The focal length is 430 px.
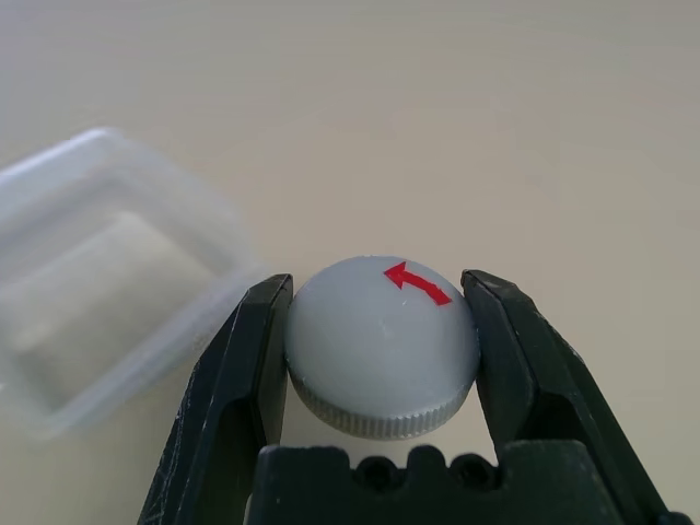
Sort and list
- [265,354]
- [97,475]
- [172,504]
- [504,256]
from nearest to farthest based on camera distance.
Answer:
[172,504], [265,354], [97,475], [504,256]

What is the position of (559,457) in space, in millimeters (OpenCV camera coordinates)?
(31, 28, 60)

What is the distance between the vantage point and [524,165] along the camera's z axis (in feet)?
0.883

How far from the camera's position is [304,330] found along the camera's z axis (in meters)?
0.105

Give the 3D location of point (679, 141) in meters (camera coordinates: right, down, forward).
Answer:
(0.230, -0.082, 0.291)

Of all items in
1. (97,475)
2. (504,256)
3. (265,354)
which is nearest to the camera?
(265,354)

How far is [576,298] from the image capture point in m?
0.204

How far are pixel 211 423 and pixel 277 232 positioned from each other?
0.525 ft

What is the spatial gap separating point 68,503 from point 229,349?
0.367ft

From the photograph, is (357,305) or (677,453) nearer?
(357,305)

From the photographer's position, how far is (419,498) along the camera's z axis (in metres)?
0.056

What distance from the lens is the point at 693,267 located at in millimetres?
218

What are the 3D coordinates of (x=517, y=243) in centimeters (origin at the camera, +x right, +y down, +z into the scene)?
(9.2, -1.0, 22.7)

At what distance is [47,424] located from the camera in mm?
163

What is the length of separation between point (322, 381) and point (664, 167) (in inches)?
11.29

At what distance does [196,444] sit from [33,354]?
154mm

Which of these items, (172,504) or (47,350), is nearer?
(172,504)

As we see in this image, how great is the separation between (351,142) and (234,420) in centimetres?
21.6

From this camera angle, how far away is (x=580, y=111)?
0.308 meters

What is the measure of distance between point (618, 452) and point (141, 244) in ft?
0.698

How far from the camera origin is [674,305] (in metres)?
0.202

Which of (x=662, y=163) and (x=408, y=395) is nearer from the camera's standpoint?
(x=408, y=395)

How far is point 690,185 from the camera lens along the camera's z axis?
261mm
